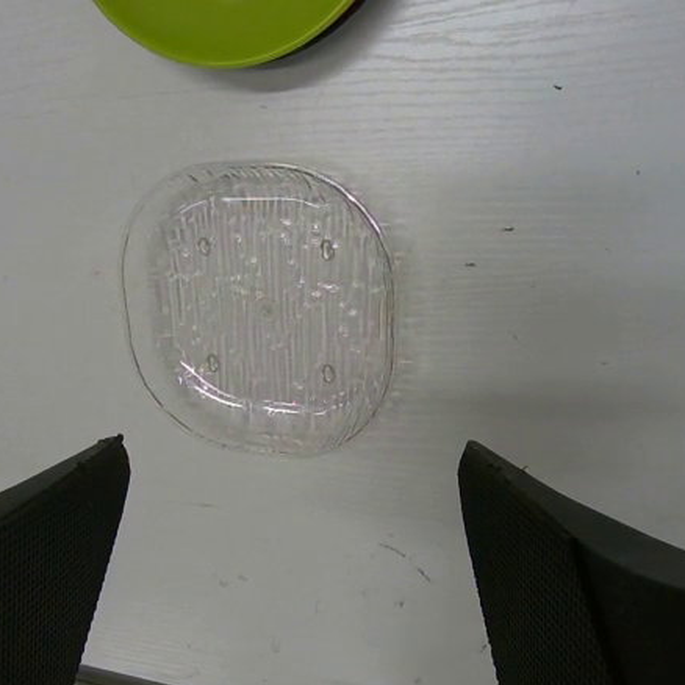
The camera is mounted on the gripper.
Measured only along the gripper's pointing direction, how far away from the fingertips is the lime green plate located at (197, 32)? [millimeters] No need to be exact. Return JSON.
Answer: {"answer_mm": 197}
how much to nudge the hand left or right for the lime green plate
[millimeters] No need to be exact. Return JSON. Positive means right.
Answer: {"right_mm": -46}
